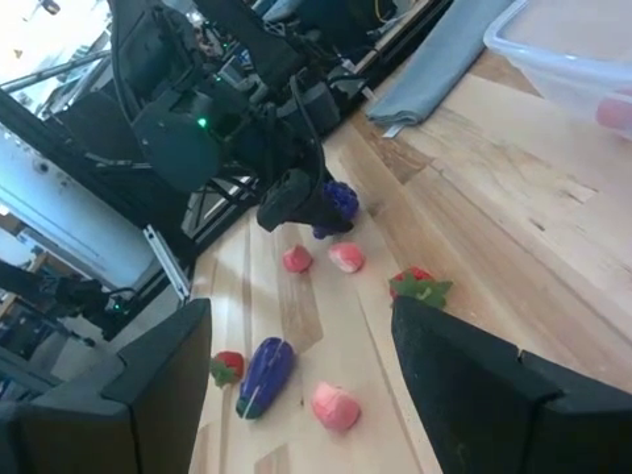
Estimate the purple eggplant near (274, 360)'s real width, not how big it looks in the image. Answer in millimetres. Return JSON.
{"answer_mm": 34}
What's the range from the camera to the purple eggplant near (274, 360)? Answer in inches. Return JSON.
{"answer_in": 14.6}
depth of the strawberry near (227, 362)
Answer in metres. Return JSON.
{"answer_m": 0.431}
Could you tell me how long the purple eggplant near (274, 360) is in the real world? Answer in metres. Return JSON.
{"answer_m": 0.072}
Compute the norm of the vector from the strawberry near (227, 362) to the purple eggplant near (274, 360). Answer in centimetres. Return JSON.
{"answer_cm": 7.9}
